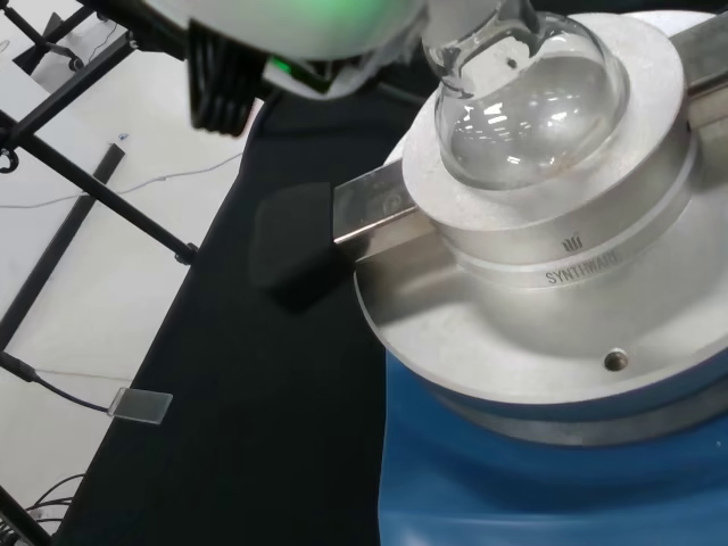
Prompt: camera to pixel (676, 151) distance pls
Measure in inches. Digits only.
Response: 6.8

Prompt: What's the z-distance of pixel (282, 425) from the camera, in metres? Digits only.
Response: 0.337

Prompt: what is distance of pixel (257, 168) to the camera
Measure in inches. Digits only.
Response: 19.0

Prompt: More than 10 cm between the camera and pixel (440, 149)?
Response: Yes.

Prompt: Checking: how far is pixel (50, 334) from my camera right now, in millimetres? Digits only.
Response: 2063

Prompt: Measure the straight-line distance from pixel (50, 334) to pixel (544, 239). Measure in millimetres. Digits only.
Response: 2133

